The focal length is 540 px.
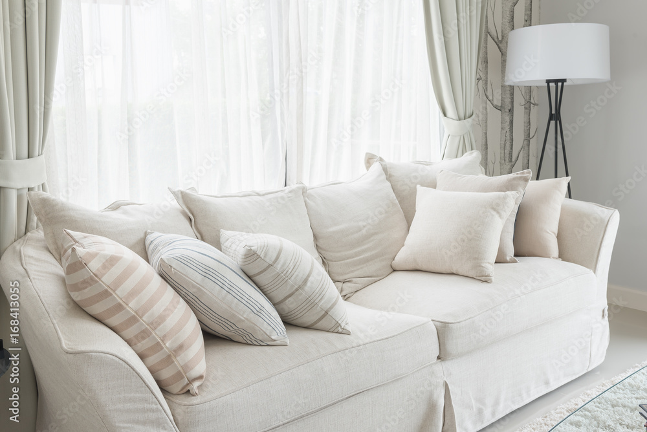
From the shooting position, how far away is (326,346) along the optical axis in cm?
164

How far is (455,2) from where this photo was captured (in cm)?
318

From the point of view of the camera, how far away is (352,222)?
2.39 m

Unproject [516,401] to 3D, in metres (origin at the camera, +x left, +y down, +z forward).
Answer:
(-0.78, 0.75, 2.16)

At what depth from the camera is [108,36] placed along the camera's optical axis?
6.95ft

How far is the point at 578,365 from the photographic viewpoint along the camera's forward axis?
94.7 inches

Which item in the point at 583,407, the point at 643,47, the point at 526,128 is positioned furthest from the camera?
the point at 526,128

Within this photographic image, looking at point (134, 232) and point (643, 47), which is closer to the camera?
point (134, 232)

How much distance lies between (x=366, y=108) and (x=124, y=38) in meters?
1.34

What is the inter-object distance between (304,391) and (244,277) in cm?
38

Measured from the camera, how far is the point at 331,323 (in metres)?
1.73

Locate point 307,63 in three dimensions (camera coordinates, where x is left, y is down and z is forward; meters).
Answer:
(0.08, -0.77, 2.70)

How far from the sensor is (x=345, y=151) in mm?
2914

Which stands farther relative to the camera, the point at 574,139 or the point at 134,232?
the point at 574,139

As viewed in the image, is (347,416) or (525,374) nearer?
(347,416)

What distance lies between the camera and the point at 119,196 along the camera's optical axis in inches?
87.5

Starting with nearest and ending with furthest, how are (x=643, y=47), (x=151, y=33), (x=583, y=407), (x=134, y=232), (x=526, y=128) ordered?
(x=583, y=407) < (x=134, y=232) < (x=151, y=33) < (x=643, y=47) < (x=526, y=128)

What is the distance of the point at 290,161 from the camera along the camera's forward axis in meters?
2.70

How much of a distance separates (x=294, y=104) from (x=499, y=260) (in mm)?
1232

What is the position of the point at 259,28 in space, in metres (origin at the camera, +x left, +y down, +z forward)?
(0.30, -0.88, 2.52)

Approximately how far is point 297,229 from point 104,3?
3.82 feet

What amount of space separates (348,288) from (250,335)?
0.73 metres

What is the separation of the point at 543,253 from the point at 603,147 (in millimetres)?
1518
